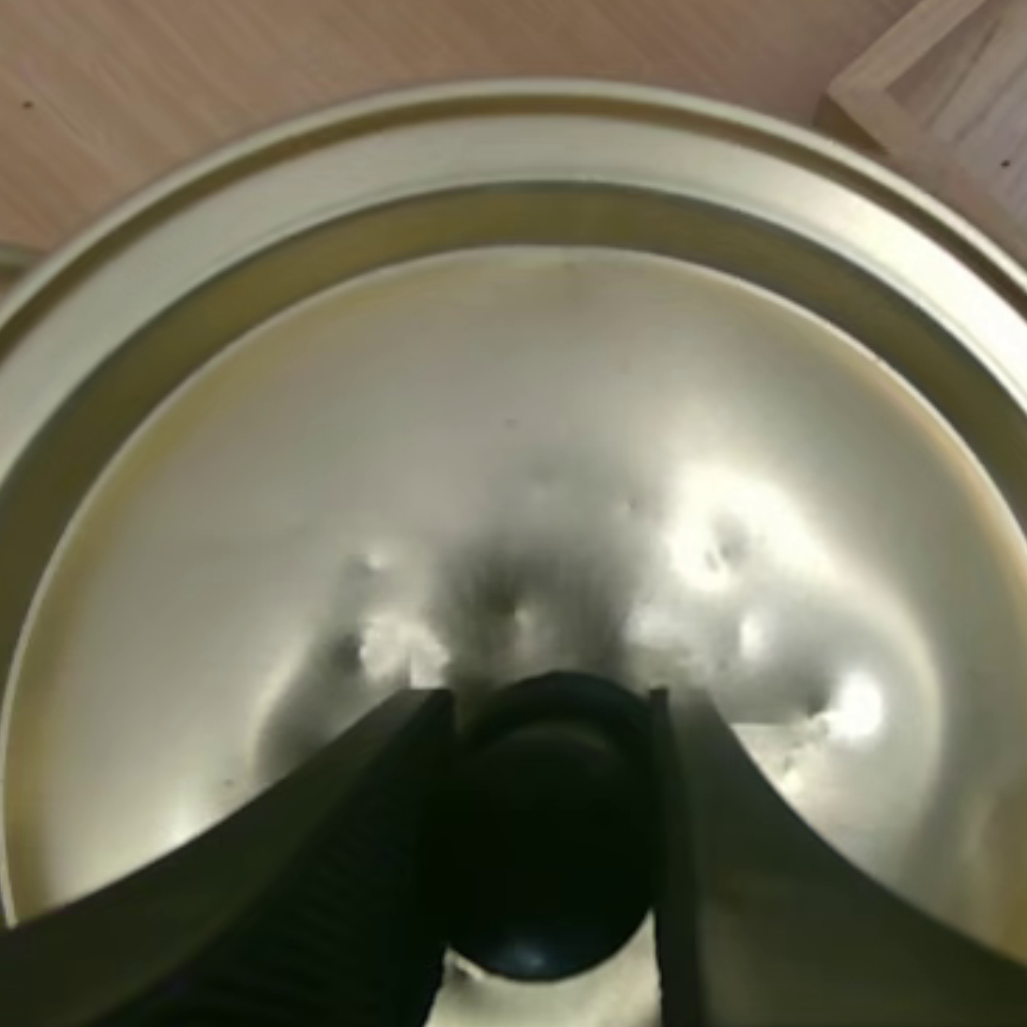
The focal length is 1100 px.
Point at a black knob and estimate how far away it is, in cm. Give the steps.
Position in the image: (550, 890)
Edge pixels: (548, 676), (548, 980)
Size in the image = 980 − 676 = 304 px
Actual size ≈ 3.4 cm
Depth = focal length × actual size / size in the image = 1100 × 3.4 / 304 = 12.3 cm
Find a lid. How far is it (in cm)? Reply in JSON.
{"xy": [595, 440], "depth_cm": 14.3}
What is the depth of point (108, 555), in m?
0.140
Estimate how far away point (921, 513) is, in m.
0.145
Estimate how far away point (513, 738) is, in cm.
11.9
